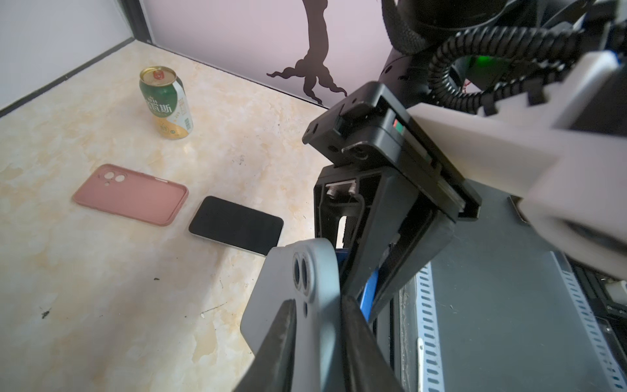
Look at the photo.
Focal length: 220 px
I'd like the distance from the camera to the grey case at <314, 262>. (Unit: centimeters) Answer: About 9.9 cm.
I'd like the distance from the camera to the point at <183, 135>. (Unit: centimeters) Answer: About 45.5 cm.
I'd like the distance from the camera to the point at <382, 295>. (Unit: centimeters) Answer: About 10.8 cm.
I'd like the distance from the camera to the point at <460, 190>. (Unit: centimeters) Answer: About 12.4 cm.
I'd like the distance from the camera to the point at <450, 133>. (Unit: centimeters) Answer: About 9.2 cm.
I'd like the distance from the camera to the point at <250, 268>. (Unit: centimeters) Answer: About 35.6 cm.
